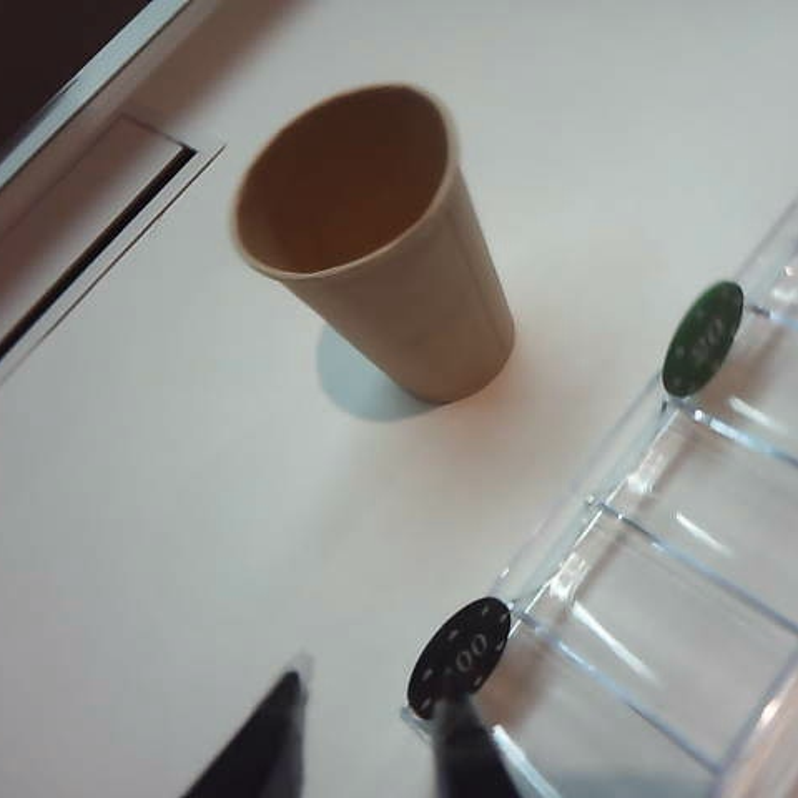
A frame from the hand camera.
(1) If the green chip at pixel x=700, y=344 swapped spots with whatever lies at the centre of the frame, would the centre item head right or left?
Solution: right
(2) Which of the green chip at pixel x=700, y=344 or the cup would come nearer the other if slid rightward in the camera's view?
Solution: the cup
